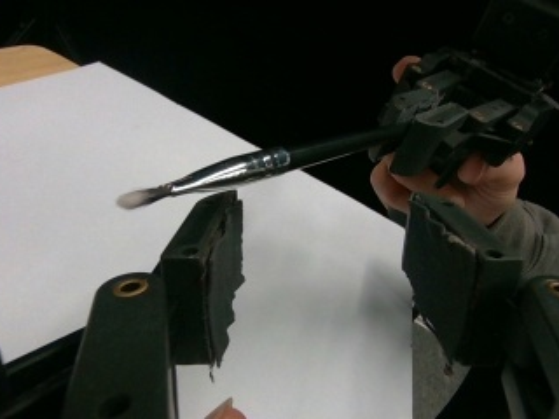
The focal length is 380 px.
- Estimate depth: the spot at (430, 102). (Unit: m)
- 0.158m
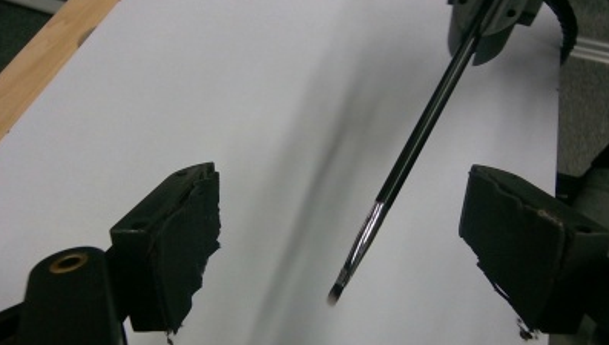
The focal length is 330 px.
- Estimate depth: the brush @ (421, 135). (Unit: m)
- 0.117m
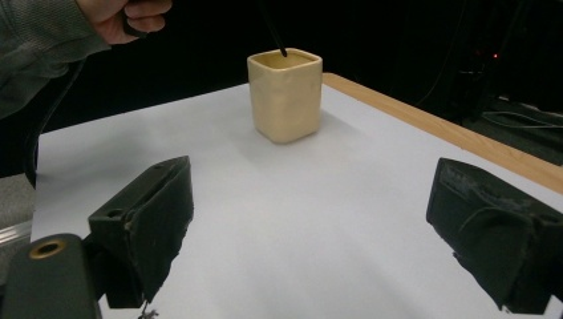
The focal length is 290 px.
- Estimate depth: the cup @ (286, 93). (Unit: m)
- 0.363m
